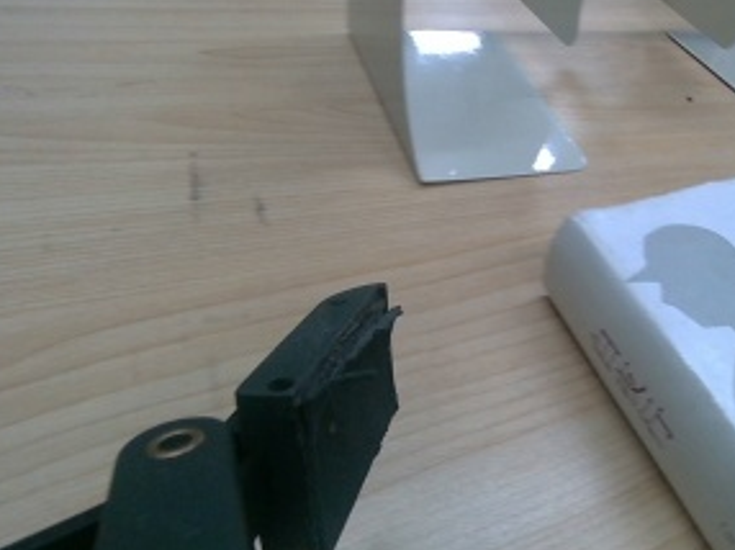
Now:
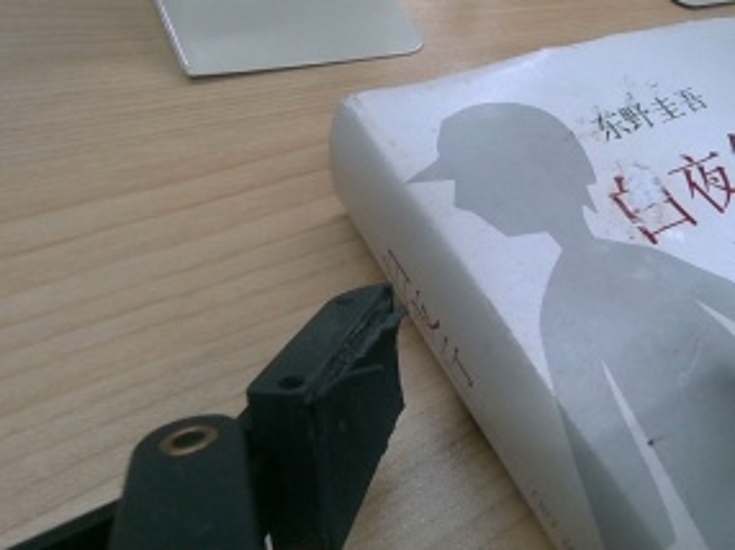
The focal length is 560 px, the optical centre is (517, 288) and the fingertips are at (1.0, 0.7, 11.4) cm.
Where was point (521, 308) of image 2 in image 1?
[719, 381]
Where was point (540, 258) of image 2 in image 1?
[728, 345]
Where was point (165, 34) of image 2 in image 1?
[405, 149]
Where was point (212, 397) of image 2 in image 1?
[460, 428]
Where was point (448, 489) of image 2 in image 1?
[619, 530]
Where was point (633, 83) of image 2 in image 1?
out of view
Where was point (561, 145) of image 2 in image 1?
[731, 260]
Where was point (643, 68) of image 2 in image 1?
out of view
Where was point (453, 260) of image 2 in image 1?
[664, 342]
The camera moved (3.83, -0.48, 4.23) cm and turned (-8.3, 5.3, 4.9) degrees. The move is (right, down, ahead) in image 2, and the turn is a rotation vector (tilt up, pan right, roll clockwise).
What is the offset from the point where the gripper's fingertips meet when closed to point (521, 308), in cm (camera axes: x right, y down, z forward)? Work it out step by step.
Same point in image 1: (719, 381)
Lens distortion: small
Corrected for the turn = (719, 381) rotated by (8.3, -5.3, -4.9) degrees = (664, 283)
Disparity in x = 664 - 521 = 143 px
Pixels from centre = 664 - 517 = 147 px
Depth = (focal length · move right - pixels from centre · move ahead) / disparity = (560 · 3.83 - 147 · 4.23) / 143 = (2144.8 - 621.81) / 143 = 1522.99 / 143 = 10.7 cm
Right of the camera = (x - centre x) · depth / focal length = (521 - 517) · 10.7 / 560 = 0.1 cm
Down from the camera = (y - centre y) · depth / focal length = (308 - 288) · 10.7 / 560 = 0.4 cm
From the fingertips = (right, down, depth) - fingertips = (0.1, 0.4, 10.7) - (1.0, 0.7, 11.4) = (-0.9, -0.3, -0.7) cm
Between the fingers? yes
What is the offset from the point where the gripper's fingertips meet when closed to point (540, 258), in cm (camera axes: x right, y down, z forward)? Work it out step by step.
Same point in image 1: (728, 345)
Lens distortion: small
Corrected for the turn = (728, 345) rotated by (8.3, -5.3, -4.9) degrees = (671, 248)
Disparity in x = 671 - 540 = 131 px
Pixels from centre = 671 - 517 = 154 px
Depth = (focal length · move right - pixels from centre · move ahead) / disparity = (560 · 3.83 - 154 · 4.23) / 131 = (2144.8 - 651.42) / 131 = 1493.38 / 131 = 11.4 cm
Right of the camera = (x - centre x) · depth / focal length = (540 - 517) · 11.4 / 560 = 0.5 cm
Down from the camera = (y - centre y) · depth / focal length = (258 - 288) · 11.4 / 560 = -0.6 cm
From the fingertips = (right, down, depth) - fingertips = (0.5, -0.6, 11.4) - (1.0, 0.7, 11.4) = (-0.5, -1.3, 0.0) cm
Between the fingers? maybe
